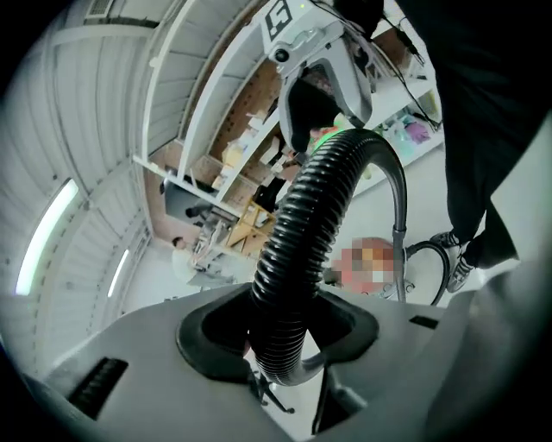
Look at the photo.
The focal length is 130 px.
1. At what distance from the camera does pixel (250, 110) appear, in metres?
1.118 metres or so.
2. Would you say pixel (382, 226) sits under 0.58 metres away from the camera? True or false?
False.
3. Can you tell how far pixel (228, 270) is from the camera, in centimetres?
Its depth is about 303.2 centimetres.
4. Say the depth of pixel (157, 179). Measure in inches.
Around 75.8 inches.
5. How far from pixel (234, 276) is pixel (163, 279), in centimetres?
Best guess: 353.8 centimetres.
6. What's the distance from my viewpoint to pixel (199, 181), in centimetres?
It's about 133.3 centimetres away.
